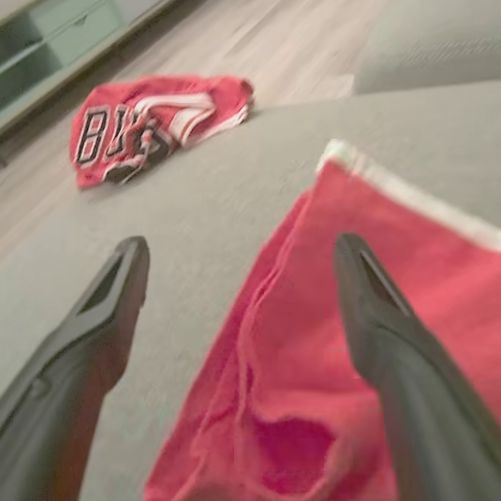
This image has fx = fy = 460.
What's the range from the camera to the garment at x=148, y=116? 46 cm
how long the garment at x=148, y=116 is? 18 cm
